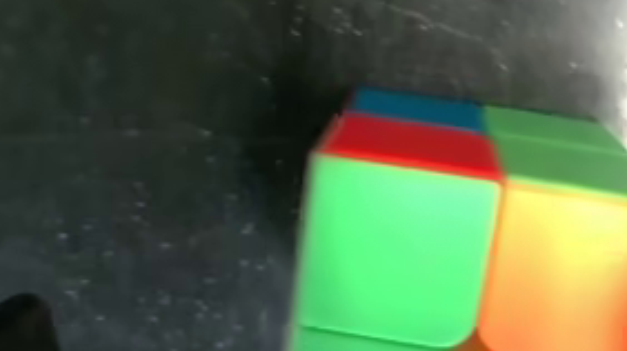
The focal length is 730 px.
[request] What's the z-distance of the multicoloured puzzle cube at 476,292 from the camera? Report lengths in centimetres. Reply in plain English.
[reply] The range from the camera to the multicoloured puzzle cube at 476,292 is 10.0 centimeters.
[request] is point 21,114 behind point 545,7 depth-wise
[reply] Yep
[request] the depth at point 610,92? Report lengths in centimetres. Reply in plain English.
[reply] The depth of point 610,92 is 13.9 centimeters.
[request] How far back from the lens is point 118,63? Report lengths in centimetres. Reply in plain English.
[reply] Measured from the camera, point 118,63 is 15.5 centimeters away.
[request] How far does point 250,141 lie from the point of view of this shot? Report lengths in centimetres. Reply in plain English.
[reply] Seen from the camera, point 250,141 lies at a depth of 15.5 centimeters.
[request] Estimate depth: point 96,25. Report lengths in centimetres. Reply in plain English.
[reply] The depth of point 96,25 is 15.4 centimeters.
